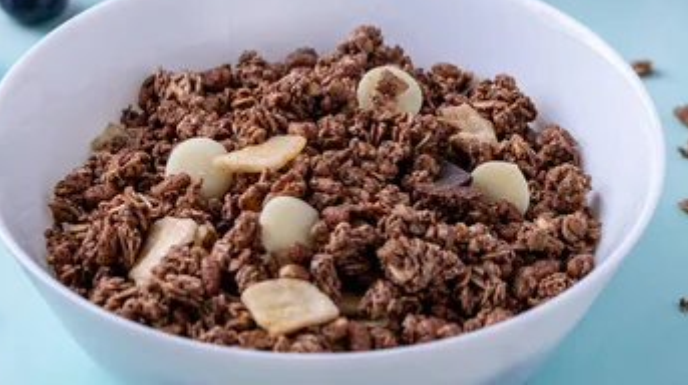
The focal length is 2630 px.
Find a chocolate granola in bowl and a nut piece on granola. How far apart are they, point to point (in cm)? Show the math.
Chocolate granola in bowl: at (323, 203), depth ~ 49.9 cm
Nut piece on granola: at (287, 305), depth ~ 47.8 cm
Offset in the image plane ~ 1.8 cm
Depth offset = 49.9 - 47.8 = 2.1 cm
Distance = sqrt(offset in the image plane**2 + depth offset**2) = sqrt(1.8**2 + 2.1**2) = 2.8 cm
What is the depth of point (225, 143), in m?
0.520
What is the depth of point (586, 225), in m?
0.508
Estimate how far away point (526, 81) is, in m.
0.556
